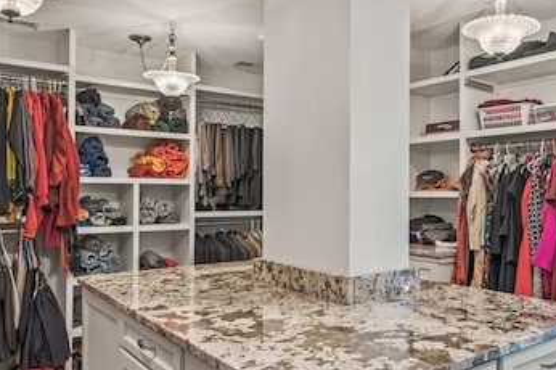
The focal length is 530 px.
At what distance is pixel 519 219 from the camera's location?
2.82 m

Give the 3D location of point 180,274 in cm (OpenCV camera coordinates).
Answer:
(-44, 41, 252)

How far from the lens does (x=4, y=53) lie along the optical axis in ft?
13.2

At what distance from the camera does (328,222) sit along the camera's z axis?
203 centimetres

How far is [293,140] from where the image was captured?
225 cm

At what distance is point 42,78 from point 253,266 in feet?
7.78

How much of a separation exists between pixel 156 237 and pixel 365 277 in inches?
114

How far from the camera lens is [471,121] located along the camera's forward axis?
3.30m

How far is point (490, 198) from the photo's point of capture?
3.03 meters

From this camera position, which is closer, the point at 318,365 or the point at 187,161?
the point at 318,365

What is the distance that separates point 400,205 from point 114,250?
274 centimetres

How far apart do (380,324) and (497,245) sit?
164 cm

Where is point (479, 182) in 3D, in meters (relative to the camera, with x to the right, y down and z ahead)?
(1.21, -0.01, 3.06)

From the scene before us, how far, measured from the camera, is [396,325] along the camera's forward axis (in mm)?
1544

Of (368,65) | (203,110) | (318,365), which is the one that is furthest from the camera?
(203,110)

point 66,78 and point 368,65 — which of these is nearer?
point 368,65

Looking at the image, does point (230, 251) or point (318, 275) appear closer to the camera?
point (318, 275)

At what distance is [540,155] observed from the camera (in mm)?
2875

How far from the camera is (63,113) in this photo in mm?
3664

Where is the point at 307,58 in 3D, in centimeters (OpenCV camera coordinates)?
(13, -51, 217)

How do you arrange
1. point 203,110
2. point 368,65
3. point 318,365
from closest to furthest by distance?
1. point 318,365
2. point 368,65
3. point 203,110

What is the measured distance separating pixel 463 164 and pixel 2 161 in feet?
9.21

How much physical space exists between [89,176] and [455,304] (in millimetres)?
2918
